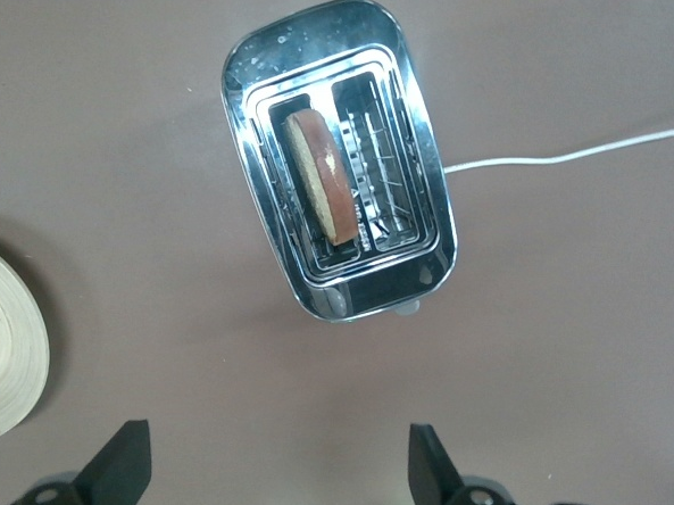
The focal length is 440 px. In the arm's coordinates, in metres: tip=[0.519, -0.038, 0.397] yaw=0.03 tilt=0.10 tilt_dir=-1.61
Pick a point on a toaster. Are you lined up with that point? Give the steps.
Toaster: pixel (390, 279)
Where the gripper would land: (299, 288)
Gap right in the image ≈ 0.077 m
Gap up in the image ≈ 0.008 m
Image right, in the arm's axes = (cos(yaw), sin(yaw)) = (cos(0.03), sin(0.03)) = (1.000, 0.030)
Image up, in the arm's axes = (-sin(yaw), cos(yaw)) = (-0.030, 1.000)
Move = gap right × image right + gap up × image up = 0.077 × (1.000, 0.030) + 0.008 × (-0.030, 1.000) = (0.077, 0.010) m
Target = tip + move = (0.519, -0.038) + (0.077, 0.010) = (0.596, -0.028) m
Length of the move = √(0.077² + 0.010²) = 0.078 m
Lined up (within 0.02 m)? 0.078 ≥ 0.02, so no
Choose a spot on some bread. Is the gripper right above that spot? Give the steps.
Bread: pixel (322, 174)
Where the gripper would land: (299, 288)
Gap right in the image ≈ 0.019 m
Gap up in the image ≈ 0.094 m
Image right, in the arm's axes = (cos(yaw), sin(yaw)) = (cos(0.03), sin(0.03)) = (1.000, 0.030)
Image up, in the arm's axes = (-sin(yaw), cos(yaw)) = (-0.030, 1.000)
Move = gap right × image right + gap up × image up = 0.019 × (1.000, 0.030) + 0.094 × (-0.030, 1.000) = (0.016, 0.095) m
Target = tip + move = (0.519, -0.038) + (0.016, 0.095) = (0.535, 0.057) m
Length of the move = √(0.016² + 0.095²) = 0.096 m
Lined up (within 0.02 m)? 0.096 ≥ 0.02, so no
